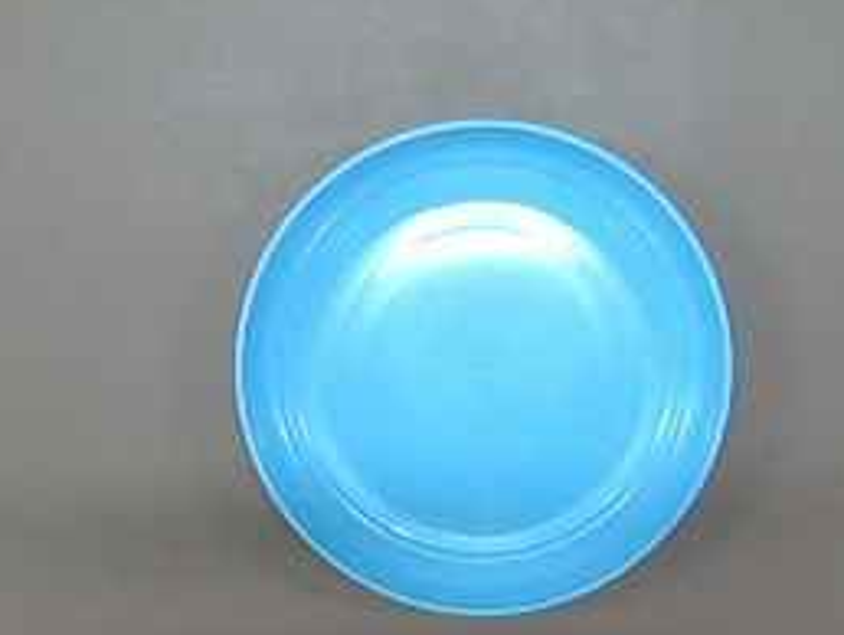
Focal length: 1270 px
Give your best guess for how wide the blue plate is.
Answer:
approximately 19.7 cm
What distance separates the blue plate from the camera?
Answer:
approximately 52.5 cm
